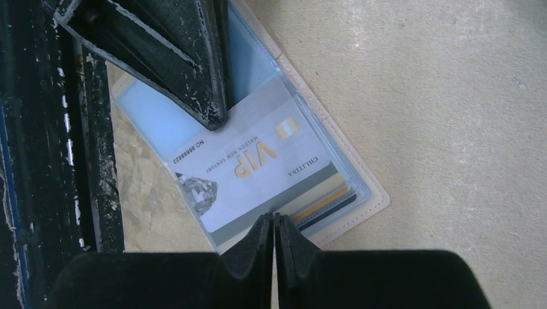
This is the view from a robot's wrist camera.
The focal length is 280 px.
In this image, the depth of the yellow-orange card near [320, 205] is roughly 15.4 centimeters.
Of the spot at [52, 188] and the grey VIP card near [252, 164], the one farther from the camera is the spot at [52, 188].
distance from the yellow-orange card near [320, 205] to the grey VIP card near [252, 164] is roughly 4.4 centimeters
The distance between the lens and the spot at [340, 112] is 15.4 centimeters.
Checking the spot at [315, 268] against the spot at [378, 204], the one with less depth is the spot at [315, 268].
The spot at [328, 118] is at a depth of 15.5 centimeters.
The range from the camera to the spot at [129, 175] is 19.5 centimeters.
